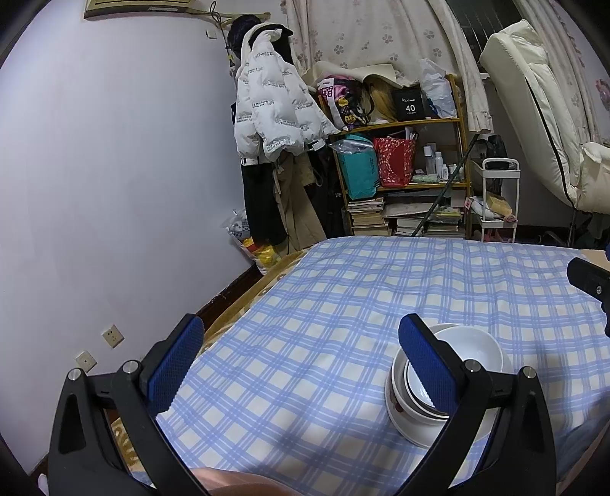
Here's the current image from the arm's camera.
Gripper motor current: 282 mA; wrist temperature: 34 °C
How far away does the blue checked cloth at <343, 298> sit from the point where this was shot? 47 cm
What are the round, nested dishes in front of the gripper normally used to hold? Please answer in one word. Food
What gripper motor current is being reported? 282 mA
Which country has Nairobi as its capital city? Nairobi is the capital city of Kenya.
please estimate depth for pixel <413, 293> 42 cm
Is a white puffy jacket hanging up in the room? Yes, a white puffy jacket is hanging up.
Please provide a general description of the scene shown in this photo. The photo shows a room in which a surface is covered with a checked cloth and holds a stack of pale bowls and dishes. Behind it, clothes hang near a pale wall beside a shelf filled with bags, papers and other items. The dark jaws of a gripper are visible in the foreground.
